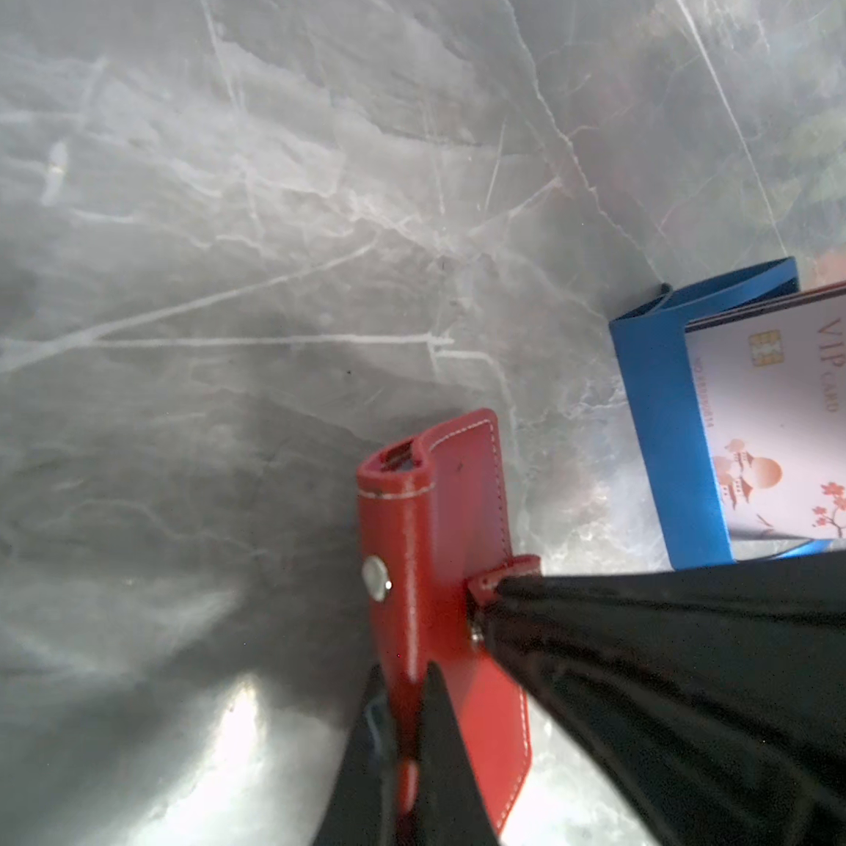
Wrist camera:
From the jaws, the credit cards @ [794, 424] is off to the right as seen in the photo.
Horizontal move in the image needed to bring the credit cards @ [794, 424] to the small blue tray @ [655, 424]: left.
